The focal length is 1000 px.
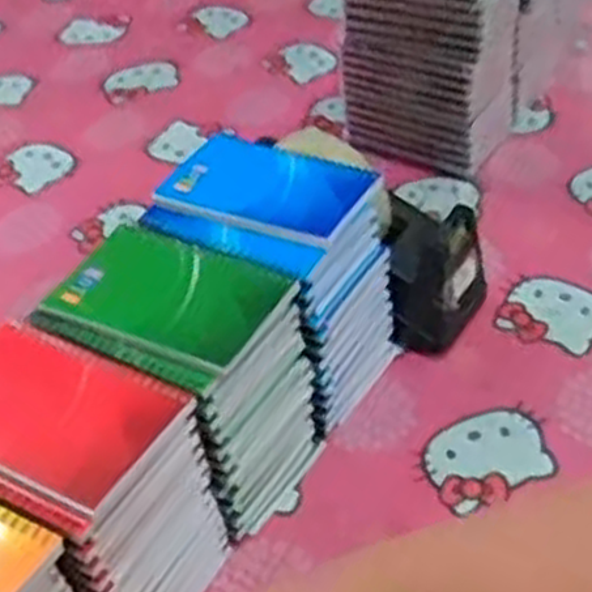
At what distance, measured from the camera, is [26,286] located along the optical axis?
2.706 ft

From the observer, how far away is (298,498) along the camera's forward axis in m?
0.643

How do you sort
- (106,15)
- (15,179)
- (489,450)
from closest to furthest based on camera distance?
(489,450) < (15,179) < (106,15)

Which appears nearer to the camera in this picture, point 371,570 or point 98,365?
point 371,570

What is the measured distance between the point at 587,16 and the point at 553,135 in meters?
0.211

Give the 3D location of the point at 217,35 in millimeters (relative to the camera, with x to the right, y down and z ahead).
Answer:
(-91, -300, 1140)

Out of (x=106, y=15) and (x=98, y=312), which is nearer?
(x=98, y=312)

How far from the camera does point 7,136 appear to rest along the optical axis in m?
1.001

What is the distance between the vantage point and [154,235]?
62.9cm

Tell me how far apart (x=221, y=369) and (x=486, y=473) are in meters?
0.205

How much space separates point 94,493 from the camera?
49.4 cm

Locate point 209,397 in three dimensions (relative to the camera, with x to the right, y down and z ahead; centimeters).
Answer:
(-4.5, 5.4, 53.8)

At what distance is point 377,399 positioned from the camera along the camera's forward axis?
0.699 metres

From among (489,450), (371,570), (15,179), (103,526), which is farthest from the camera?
(15,179)

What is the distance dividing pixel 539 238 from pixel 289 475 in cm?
29.5

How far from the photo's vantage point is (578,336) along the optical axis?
2.370ft

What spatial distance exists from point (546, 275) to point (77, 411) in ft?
1.312

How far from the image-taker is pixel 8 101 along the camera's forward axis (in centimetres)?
106.6

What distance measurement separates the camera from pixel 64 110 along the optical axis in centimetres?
103.4

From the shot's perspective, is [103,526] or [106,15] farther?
[106,15]

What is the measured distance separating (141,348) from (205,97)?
0.522 m

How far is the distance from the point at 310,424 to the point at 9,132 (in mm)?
519

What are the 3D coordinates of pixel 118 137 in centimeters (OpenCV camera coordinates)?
(-17.6, -15.7, 99.0)
